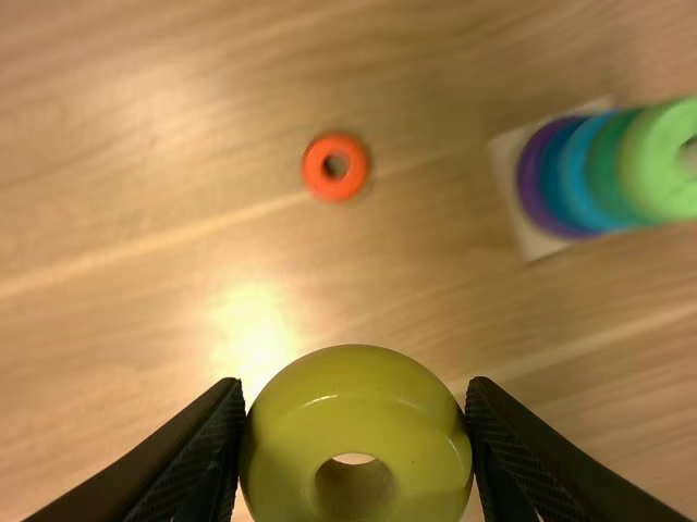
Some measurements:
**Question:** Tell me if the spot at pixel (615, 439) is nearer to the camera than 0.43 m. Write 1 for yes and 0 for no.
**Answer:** 1

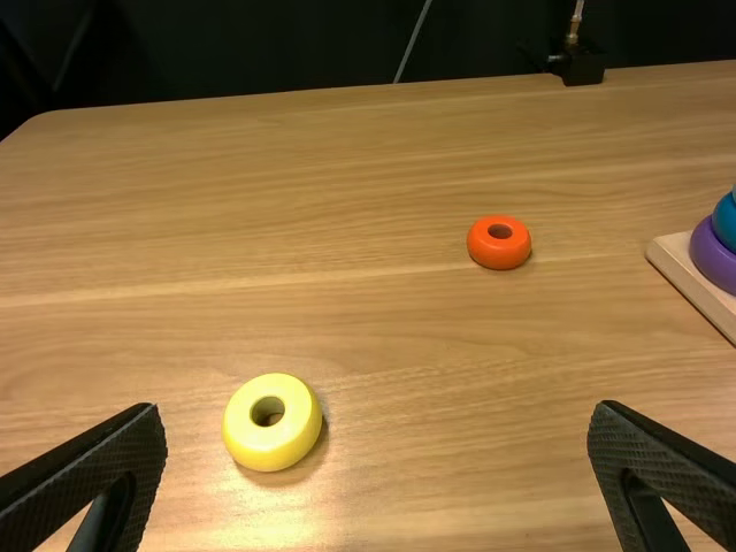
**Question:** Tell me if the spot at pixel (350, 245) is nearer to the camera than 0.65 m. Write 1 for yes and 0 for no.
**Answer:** 1

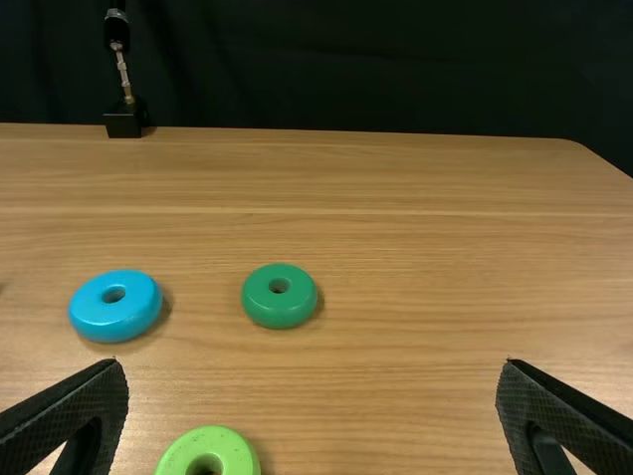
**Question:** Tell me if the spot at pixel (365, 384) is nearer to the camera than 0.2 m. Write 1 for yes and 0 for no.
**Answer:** 0

